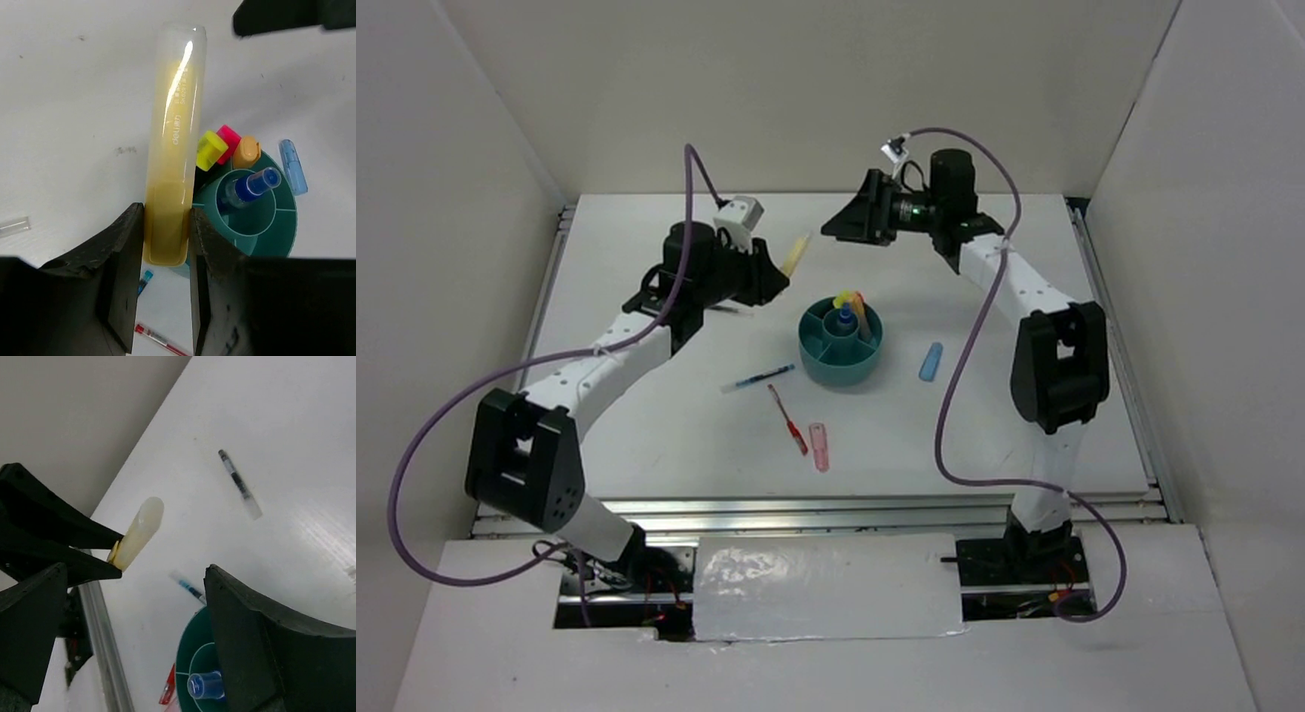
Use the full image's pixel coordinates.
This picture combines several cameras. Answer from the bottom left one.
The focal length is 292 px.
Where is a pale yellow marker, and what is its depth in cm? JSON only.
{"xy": [142, 528], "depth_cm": 18.6}
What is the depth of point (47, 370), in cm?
60.5
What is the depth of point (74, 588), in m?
0.736
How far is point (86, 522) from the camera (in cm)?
25.5
